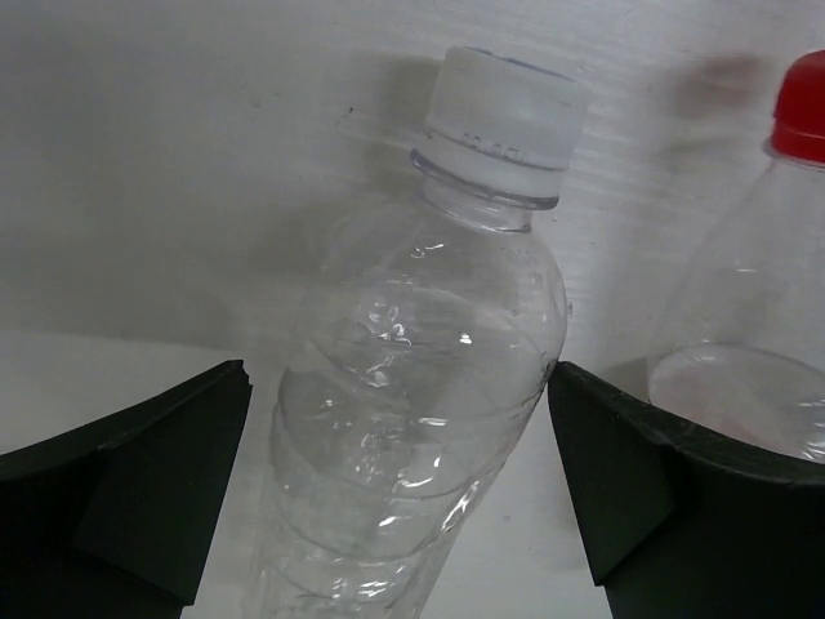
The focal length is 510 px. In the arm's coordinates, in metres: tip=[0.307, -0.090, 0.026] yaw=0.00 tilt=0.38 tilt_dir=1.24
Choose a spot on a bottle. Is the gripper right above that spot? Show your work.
Bottle: pixel (433, 321)
Spot straight below the gripper: (396, 370)
Offset right in the picture ≈ 0.012 m
Offset up in the picture ≈ 0.014 m
Picture right, in the arm's axes = (cos(yaw), sin(yaw)) = (cos(0.00), sin(0.00)) = (1.000, 0.000)
Picture up, in the arm's axes = (-sin(yaw), cos(yaw)) = (0.000, 1.000)
Move = offset right × picture right + offset up × picture up = 0.012 × (1.000, 0.000) + 0.014 × (0.000, 1.000) = (0.012, 0.014) m
Goal = tip + move = (0.307, -0.090) + (0.012, 0.014) = (0.319, -0.076) m
Distance to move = √(0.012² + 0.014²) = 0.018 m
Lined up (within 0.02 m)? 0.018 < 0.02, so yes
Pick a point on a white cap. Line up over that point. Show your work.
White cap: pixel (505, 119)
Spot straight below the gripper: (396, 370)
Offset right in the picture ≈ 0.030 m
Offset up in the picture ≈ 0.069 m
Picture right, in the arm's axes = (cos(yaw), sin(yaw)) = (cos(0.00), sin(0.00)) = (1.000, 0.000)
Picture up, in the arm's axes = (-sin(yaw), cos(yaw)) = (0.000, 1.000)
Move = offset right × picture right + offset up × picture up = 0.030 × (1.000, 0.000) + 0.069 × (0.000, 1.000) = (0.030, 0.069) m
Goal = tip + move = (0.307, -0.090) + (0.030, 0.069) = (0.337, -0.021) m
Distance to move = √(0.030² + 0.069²) = 0.075 m
Lined up before moving (within 0.02 m)? 0.075 ≥ 0.02, so no
